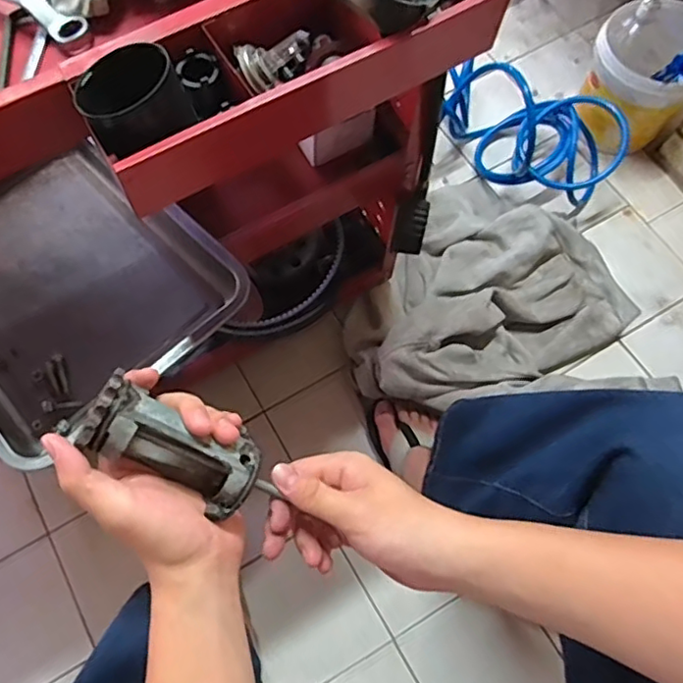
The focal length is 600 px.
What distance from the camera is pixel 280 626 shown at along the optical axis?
88.5 centimetres

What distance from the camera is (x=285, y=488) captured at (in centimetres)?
40.2

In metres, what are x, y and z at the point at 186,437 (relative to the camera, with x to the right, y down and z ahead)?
(-0.096, 0.058, 0.358)

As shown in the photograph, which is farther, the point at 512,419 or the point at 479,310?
the point at 479,310

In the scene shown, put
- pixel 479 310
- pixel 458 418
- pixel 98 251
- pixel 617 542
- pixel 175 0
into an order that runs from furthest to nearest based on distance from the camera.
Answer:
pixel 479 310
pixel 458 418
pixel 98 251
pixel 175 0
pixel 617 542

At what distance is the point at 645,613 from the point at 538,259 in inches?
29.98

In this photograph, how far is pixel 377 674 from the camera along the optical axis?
34.49 inches

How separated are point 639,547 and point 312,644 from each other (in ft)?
2.041

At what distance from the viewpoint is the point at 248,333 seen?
0.898 meters

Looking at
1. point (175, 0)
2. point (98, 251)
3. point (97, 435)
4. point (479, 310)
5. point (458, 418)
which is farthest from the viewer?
point (479, 310)

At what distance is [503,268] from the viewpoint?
1064 millimetres

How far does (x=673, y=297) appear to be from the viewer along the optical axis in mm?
1094

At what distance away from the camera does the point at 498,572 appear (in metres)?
0.390

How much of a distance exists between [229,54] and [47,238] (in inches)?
14.73

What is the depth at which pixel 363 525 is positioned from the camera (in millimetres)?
384

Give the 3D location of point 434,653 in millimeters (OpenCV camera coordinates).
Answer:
(126, 444, 883)

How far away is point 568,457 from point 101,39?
52.9cm

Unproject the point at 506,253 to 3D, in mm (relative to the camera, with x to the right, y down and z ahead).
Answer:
(276, -152, 1062)

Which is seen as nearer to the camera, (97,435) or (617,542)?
(97,435)

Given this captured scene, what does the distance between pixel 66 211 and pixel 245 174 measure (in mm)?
223

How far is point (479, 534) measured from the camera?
39.7 cm

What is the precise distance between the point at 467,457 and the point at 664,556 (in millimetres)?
392

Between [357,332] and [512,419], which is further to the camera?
[357,332]
